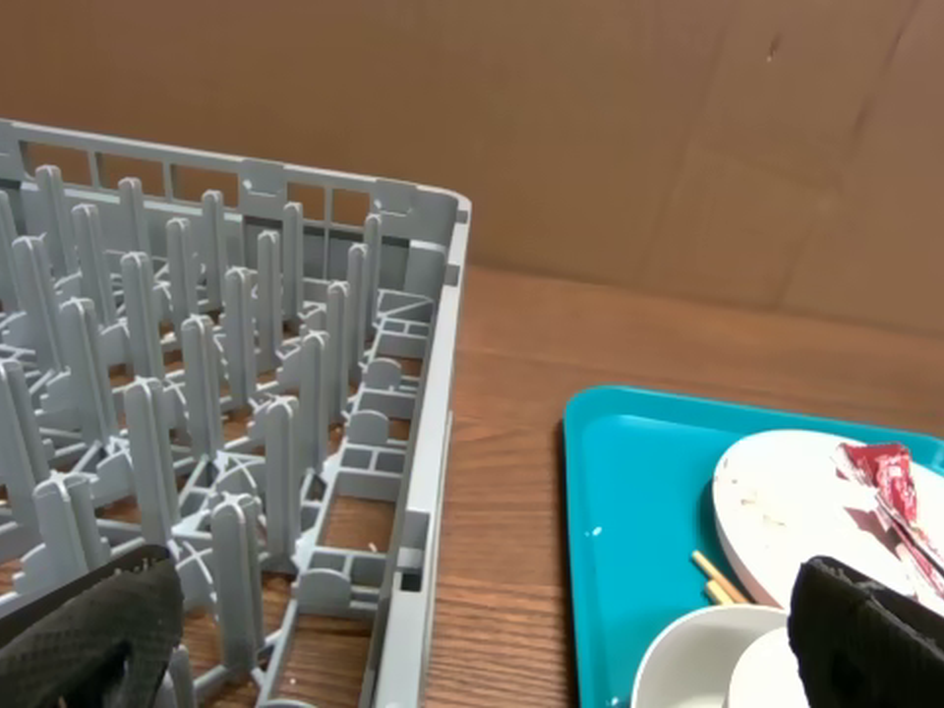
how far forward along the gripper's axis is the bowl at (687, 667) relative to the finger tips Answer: 9.3 centimeters
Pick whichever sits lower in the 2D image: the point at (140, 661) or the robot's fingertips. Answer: the point at (140, 661)
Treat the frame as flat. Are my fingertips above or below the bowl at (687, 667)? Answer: above
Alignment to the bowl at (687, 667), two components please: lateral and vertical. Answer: right 7.5 centimeters; down 13.9 centimeters
